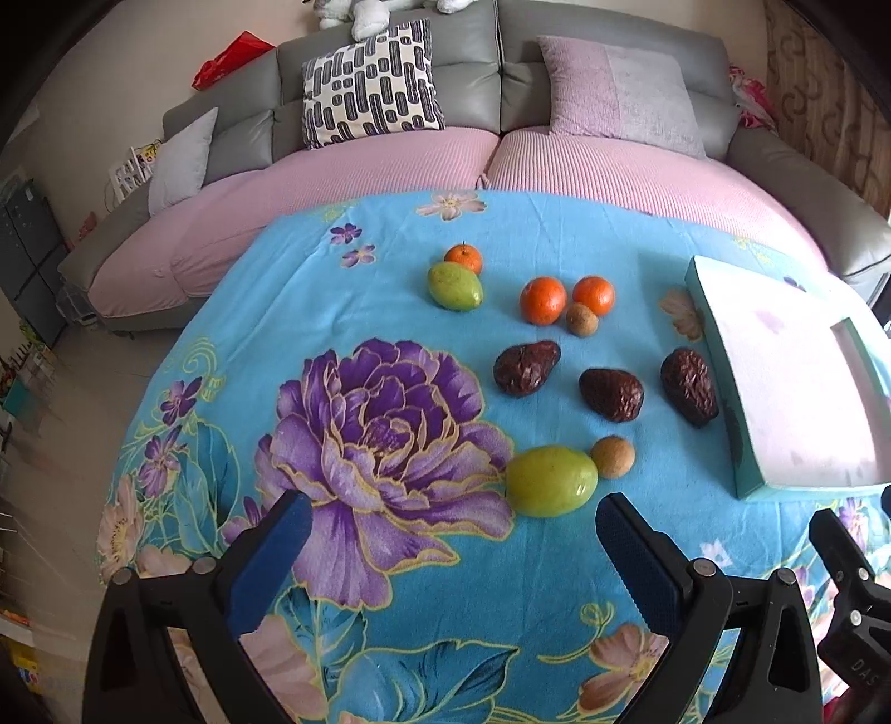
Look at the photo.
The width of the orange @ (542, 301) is 4 centimeters.
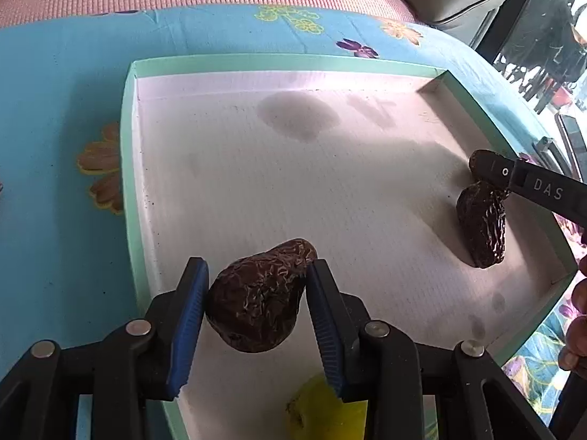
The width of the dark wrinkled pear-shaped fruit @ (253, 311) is 3 centimeters.
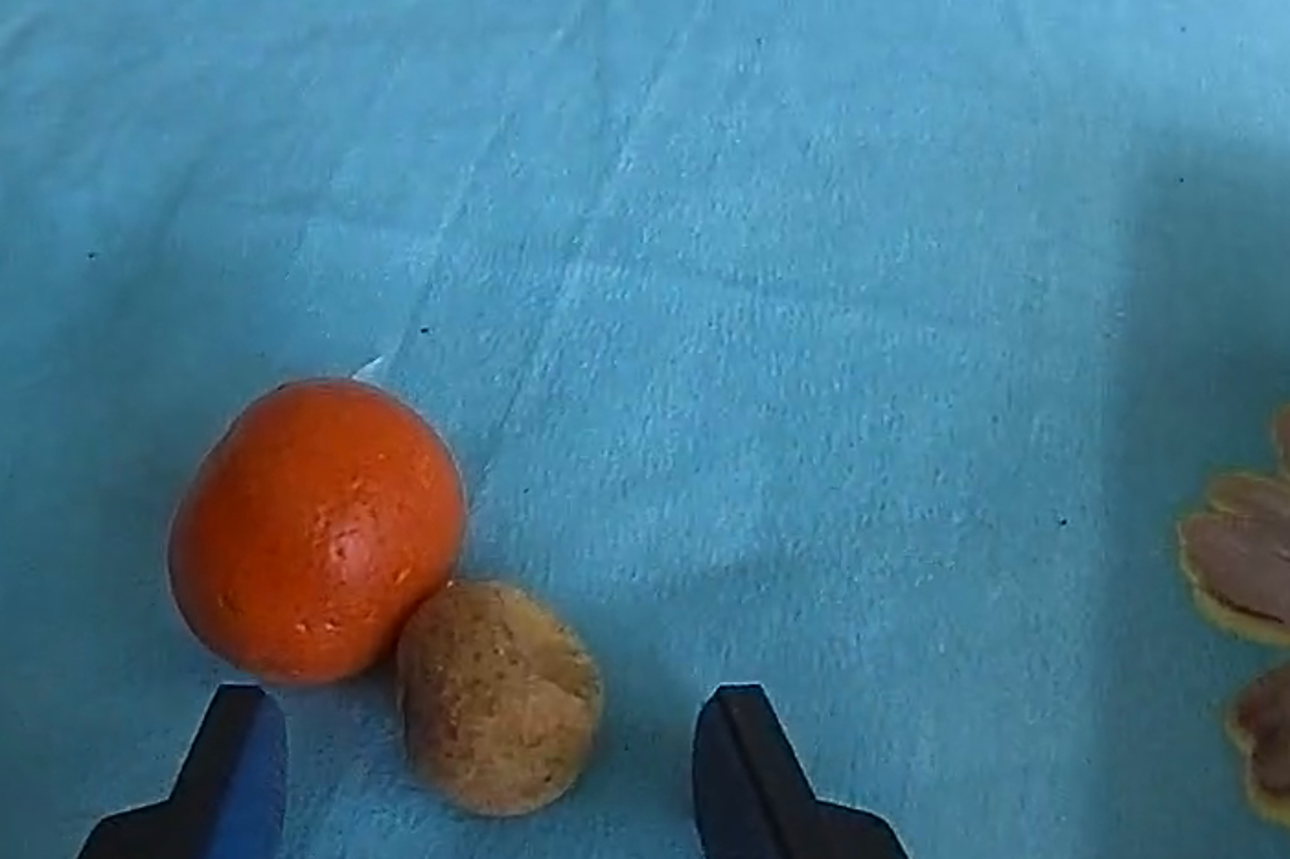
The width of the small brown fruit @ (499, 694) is 2 centimeters.
